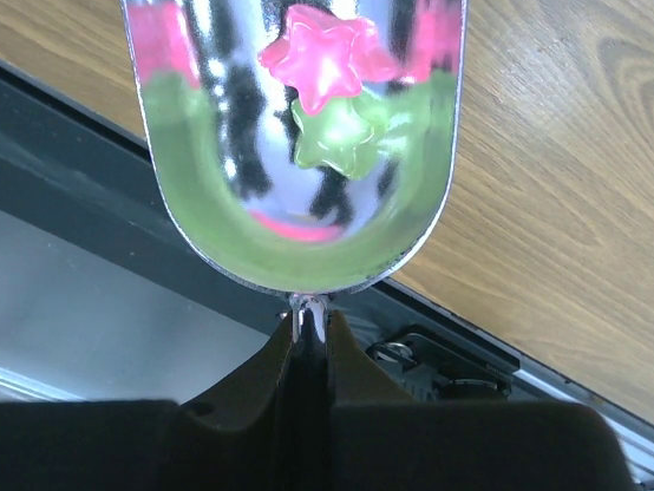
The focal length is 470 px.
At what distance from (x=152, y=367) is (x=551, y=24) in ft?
1.631

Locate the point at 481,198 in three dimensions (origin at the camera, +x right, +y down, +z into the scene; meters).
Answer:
(0.088, -0.027, 0.264)

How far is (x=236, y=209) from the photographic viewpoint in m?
0.097

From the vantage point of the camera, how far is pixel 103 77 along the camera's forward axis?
9.79 inches

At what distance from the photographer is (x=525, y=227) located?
274 mm

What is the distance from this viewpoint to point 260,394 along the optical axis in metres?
0.081

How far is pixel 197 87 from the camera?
9.3cm

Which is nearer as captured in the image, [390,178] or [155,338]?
[390,178]

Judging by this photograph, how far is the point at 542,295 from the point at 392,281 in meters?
0.104

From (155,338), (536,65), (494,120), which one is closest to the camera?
(536,65)

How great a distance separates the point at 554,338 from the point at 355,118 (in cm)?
32.1

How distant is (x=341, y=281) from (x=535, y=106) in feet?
0.547

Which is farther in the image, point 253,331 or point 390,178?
point 253,331

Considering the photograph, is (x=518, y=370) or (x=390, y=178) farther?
(x=518, y=370)

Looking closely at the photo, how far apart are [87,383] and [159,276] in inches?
12.66

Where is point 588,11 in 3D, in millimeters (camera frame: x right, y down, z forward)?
(104, -93, 184)

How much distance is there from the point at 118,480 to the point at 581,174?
261mm

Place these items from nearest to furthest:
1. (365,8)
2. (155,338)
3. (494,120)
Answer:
(365,8)
(494,120)
(155,338)

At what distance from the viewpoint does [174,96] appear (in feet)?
0.308

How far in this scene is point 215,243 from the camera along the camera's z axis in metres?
0.097

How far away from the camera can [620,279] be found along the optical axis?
0.956 ft

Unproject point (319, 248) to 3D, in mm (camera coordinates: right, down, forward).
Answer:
(-2, 1, 100)

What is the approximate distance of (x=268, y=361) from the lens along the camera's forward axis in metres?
0.099
